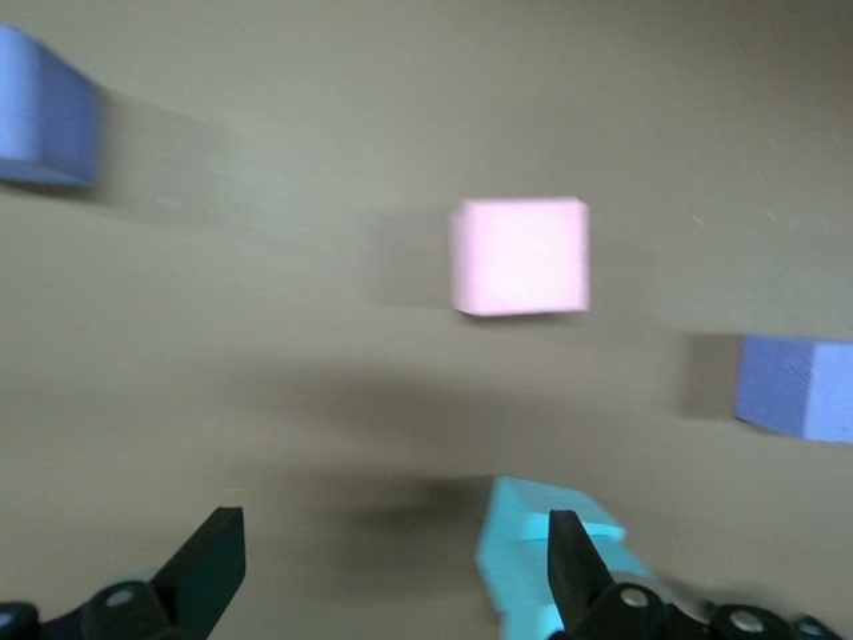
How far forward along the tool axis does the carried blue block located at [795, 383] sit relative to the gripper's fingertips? 14.9 cm
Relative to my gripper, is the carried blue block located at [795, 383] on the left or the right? right
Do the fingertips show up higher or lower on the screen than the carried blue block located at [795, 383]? lower
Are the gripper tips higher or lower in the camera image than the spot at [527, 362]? lower
